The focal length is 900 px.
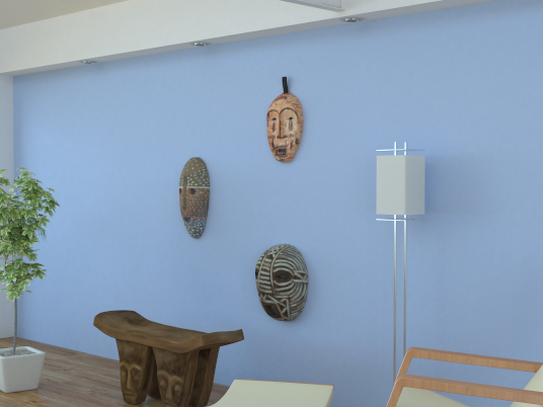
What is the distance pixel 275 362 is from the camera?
18.0 ft

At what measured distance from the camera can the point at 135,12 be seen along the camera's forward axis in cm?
601

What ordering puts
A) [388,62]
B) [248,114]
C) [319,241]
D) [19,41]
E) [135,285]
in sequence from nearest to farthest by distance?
[388,62] < [319,241] < [248,114] < [135,285] < [19,41]

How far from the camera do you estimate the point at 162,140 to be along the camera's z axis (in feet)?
20.2

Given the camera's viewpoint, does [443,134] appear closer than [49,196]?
Yes

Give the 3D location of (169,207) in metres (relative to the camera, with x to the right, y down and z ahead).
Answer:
(-0.70, 0.02, 6.12)

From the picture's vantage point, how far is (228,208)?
5739 mm

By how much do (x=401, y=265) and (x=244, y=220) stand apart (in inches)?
46.4

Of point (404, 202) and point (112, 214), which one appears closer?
point (404, 202)

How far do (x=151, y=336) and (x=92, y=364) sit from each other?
1443 mm

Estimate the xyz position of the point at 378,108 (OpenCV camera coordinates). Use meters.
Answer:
(0.58, -0.52, 4.96)

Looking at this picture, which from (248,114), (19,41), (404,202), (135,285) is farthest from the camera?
(19,41)

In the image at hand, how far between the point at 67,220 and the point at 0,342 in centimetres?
120

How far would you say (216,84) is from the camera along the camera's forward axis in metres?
5.79

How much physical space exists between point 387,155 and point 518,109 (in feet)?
2.54

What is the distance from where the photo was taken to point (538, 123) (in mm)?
4350

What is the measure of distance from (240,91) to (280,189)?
70 cm

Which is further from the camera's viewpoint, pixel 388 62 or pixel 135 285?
pixel 135 285

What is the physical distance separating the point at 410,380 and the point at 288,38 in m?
2.65

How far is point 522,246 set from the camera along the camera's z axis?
4414mm

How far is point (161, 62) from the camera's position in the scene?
6148mm

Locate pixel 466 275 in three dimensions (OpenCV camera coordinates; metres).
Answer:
(0.98, 0.37, 4.62)

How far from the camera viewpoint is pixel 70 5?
20.9ft
